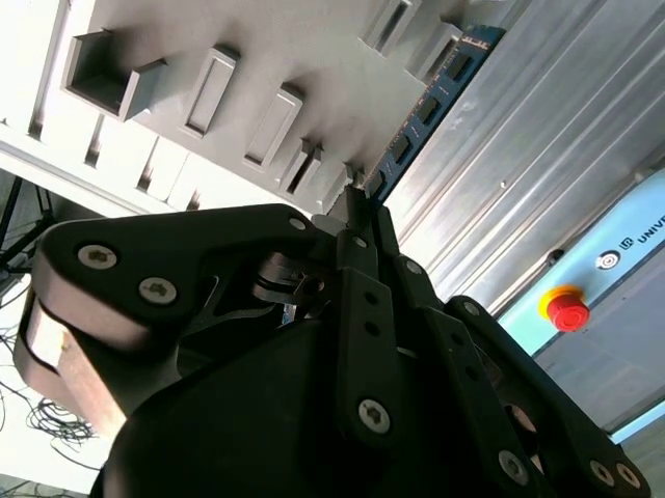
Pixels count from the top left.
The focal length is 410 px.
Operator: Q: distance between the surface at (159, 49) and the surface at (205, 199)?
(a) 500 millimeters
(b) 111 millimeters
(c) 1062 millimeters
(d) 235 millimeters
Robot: b
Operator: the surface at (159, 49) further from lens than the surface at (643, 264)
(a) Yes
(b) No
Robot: b
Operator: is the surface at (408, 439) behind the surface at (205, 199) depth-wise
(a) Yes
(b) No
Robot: b
